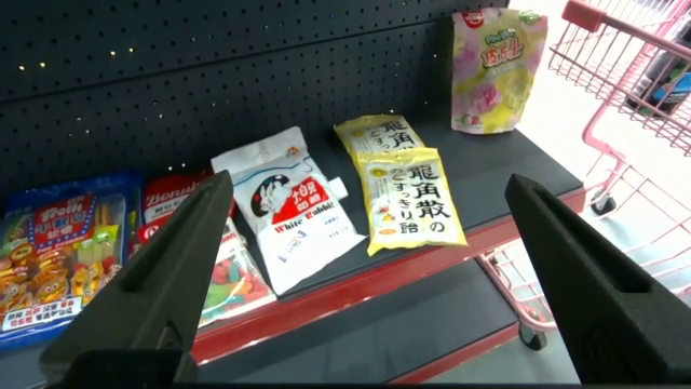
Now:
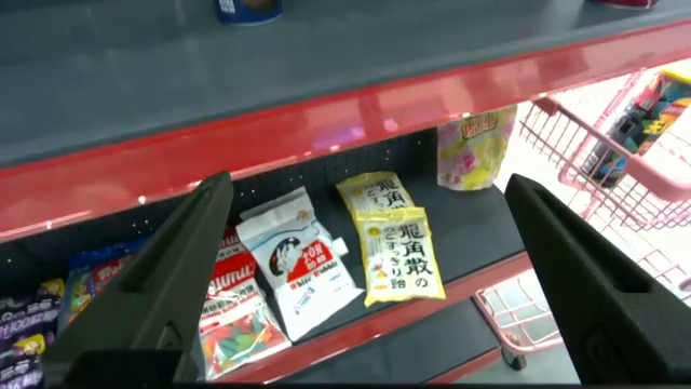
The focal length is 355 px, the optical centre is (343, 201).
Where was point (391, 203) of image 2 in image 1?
[398, 144]
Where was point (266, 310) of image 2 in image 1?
[245, 256]
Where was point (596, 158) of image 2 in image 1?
[648, 81]
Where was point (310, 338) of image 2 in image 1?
[301, 291]
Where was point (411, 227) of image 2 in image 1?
[423, 168]
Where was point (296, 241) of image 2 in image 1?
[284, 179]
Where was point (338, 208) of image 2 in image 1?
[336, 151]
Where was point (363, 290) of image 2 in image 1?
[365, 236]
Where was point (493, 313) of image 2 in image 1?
[510, 286]
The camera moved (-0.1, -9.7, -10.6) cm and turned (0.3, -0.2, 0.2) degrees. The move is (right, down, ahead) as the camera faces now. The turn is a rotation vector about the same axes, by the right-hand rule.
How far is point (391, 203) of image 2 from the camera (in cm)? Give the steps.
Same point in image 1: (398, 144)
Lens distortion: small
Corrected for the turn = (398, 144) rotated by (-0.3, 0.2, -0.2) degrees = (399, 146)
Parallax in y = 146 - 203 = -57 px
Pixels from centre = 146 - 201 = -55 px
Depth = (focal length * move down - pixels from centre * move ahead) / parallax = (355 * (-9.7) - (-55) * (-10.6)) / (-57) = (-3443.5 - 583) / (-57) = -4026.5 / (-57) = 70.6 cm
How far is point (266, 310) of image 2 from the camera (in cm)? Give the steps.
Same point in image 1: (245, 256)
Lens distortion: small
Corrected for the turn = (245, 256) rotated by (-0.3, 0.2, -0.2) degrees = (246, 258)
Parallax in y = 258 - 310 = -52 px
Pixels from centre = 258 - 201 = 57 px
Depth = (focal length * move down - pixels from centre * move ahead) / parallax = (355 * (-9.7) - 57 * (-10.6)) / (-52) = (-3443.5 - (-604.2)) / (-52) = -2839.3 / (-52) = 54.6 cm
